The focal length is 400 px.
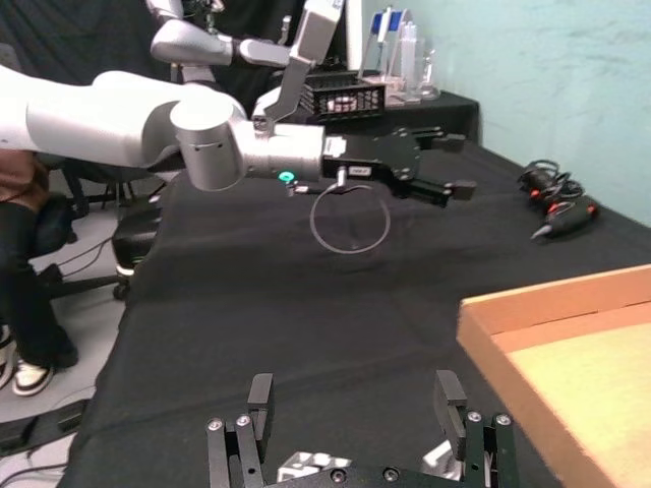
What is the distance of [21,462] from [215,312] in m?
1.061

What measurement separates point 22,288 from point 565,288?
1.270 m

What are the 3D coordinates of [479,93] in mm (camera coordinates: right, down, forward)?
(492, -483, 1264)

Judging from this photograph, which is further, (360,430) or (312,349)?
(312,349)

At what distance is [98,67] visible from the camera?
6.430 ft

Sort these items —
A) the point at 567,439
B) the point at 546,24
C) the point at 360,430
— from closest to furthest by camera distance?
the point at 567,439
the point at 360,430
the point at 546,24

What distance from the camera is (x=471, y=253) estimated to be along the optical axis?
450 mm

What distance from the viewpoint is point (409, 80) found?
4.268 feet

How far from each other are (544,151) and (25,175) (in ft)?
4.687

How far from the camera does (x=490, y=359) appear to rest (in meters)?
0.283

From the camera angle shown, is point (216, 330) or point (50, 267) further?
point (50, 267)

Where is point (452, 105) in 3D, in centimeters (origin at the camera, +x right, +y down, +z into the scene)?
(40.0, -43.9, 125.0)

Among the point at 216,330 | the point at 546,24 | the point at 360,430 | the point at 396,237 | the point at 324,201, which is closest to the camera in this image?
the point at 360,430

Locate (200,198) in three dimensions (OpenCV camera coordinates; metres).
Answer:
(-0.192, -0.072, 0.622)

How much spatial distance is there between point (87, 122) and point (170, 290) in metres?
0.182

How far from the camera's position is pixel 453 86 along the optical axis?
1.416m

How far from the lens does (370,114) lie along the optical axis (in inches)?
46.17

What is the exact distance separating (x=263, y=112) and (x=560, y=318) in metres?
0.323

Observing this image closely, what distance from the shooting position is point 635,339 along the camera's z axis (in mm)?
324

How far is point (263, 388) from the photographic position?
0.481ft

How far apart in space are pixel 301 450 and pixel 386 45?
166.9 centimetres

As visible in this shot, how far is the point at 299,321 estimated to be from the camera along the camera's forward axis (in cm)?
36.1

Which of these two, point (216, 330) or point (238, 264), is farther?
point (238, 264)
